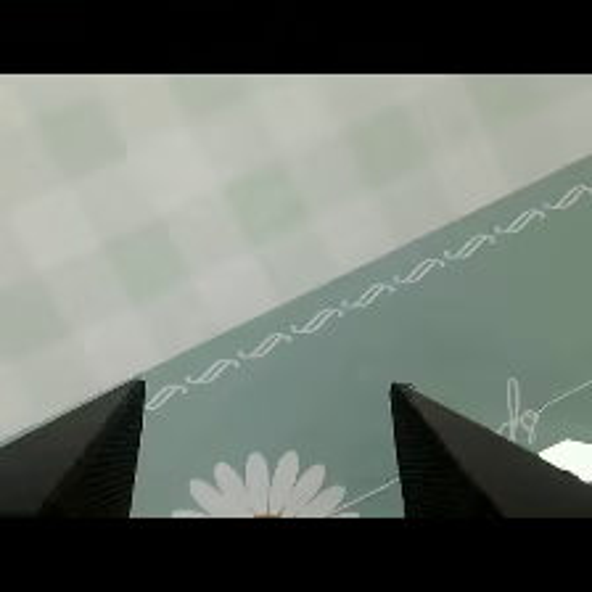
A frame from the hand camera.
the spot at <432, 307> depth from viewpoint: 15.1 in
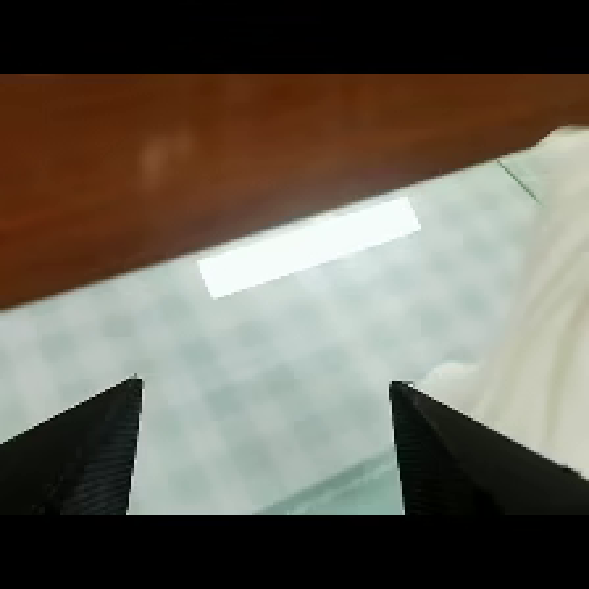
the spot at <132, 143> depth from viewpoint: 38.0 in
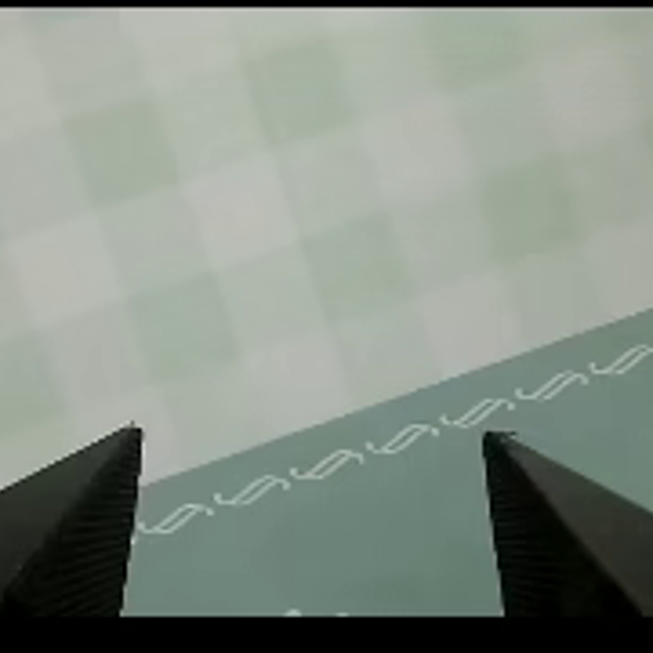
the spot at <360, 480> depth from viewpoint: 14.9 in
